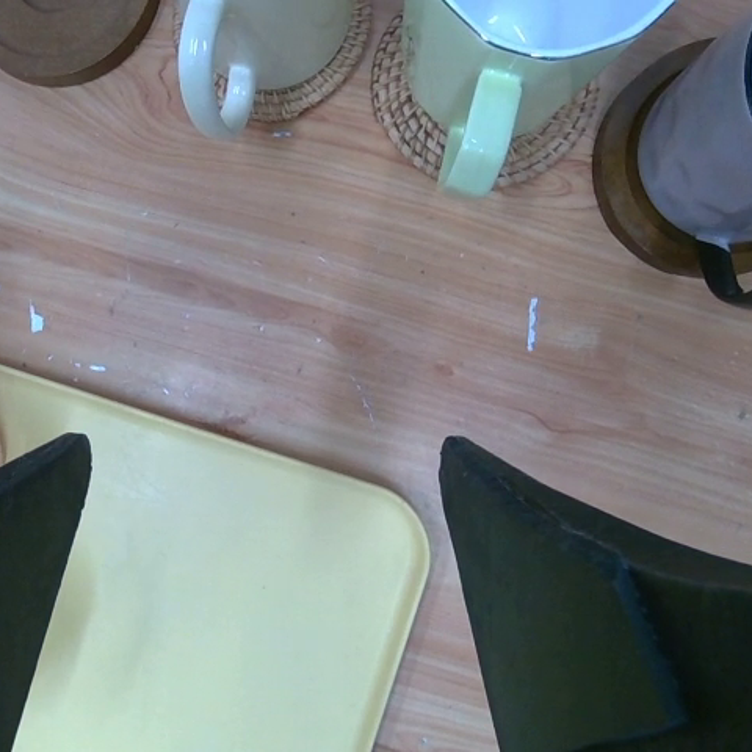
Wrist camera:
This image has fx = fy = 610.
Operator: What lateral offset do the fingertips have to make up to be aligned with the tan woven coaster located at x=415, y=133?
(A) 6.8 cm to the right
(B) 6.8 cm to the left
Robot: A
Operator: How far should you strafe to line up with the dark coaster located at x=50, y=43?
(A) 11.5 cm to the left
(B) 11.5 cm to the right
Robot: A
Operator: How far ahead of the fingertips, in the direction they point, is the tan woven coaster located at x=415, y=133?
(A) 19.8 cm
(B) 42.5 cm
(C) 29.0 cm
Robot: A
Operator: Going 56 cm along the direction the fingers point: short of the dark coaster located at x=50, y=43 still?
(A) Yes
(B) No
Robot: B
